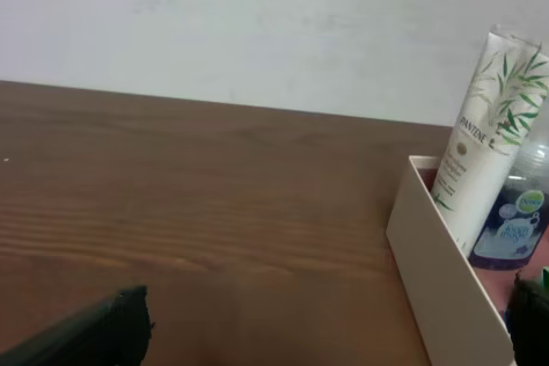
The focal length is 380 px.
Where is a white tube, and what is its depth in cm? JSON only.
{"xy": [520, 63], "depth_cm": 24.5}
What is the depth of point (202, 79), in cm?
57.8
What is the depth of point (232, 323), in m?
0.27
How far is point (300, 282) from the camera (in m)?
0.32
